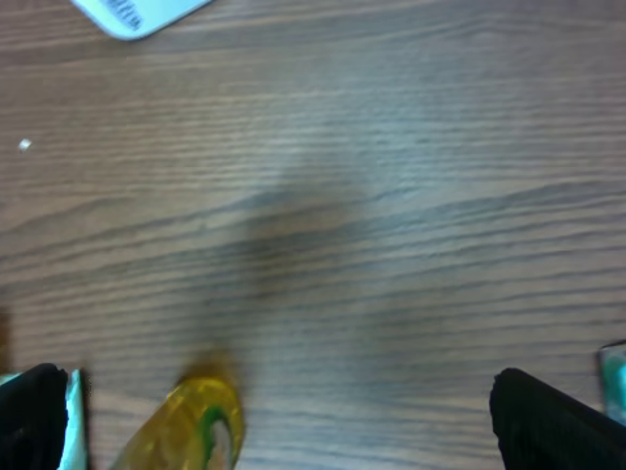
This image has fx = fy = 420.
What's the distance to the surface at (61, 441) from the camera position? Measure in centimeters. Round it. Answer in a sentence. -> It's 9cm away.
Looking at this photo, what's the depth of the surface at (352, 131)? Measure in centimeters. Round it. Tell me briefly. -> Estimated at 24cm.
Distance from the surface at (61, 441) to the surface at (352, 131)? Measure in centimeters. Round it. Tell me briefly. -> About 19cm apart.
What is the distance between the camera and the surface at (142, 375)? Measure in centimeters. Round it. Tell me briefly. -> Around 25cm.
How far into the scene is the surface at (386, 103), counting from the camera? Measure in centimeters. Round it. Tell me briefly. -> Depth: 23cm.
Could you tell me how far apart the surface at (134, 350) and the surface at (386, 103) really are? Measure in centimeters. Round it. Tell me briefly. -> About 21cm apart.
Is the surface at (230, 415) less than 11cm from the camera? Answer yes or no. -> no
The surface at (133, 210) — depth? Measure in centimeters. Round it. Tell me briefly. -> Roughly 24cm from the viewpoint.
